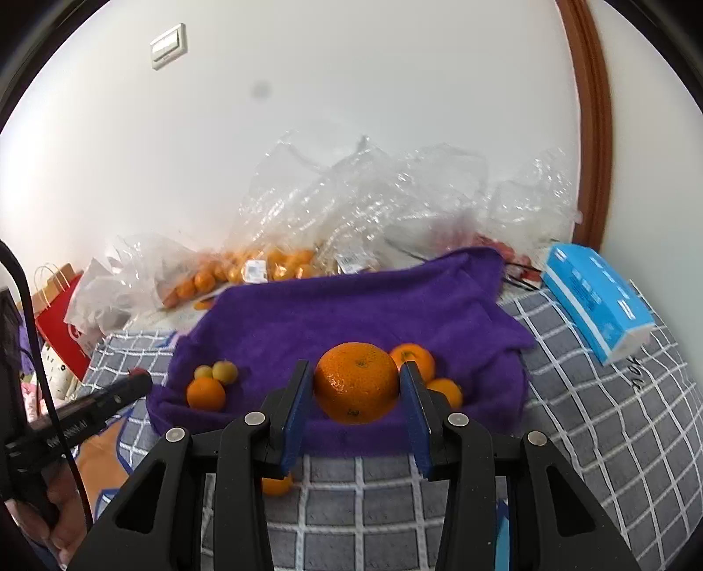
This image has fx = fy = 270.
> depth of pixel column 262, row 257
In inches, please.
That's 16.3in.
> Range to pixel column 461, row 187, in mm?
Its depth is about 262mm.
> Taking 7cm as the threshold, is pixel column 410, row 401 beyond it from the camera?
yep
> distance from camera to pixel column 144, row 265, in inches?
Approximately 12.4in.
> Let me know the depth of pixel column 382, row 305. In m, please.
The depth is 0.329m.
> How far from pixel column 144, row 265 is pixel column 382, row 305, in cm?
Roughly 35.7cm.
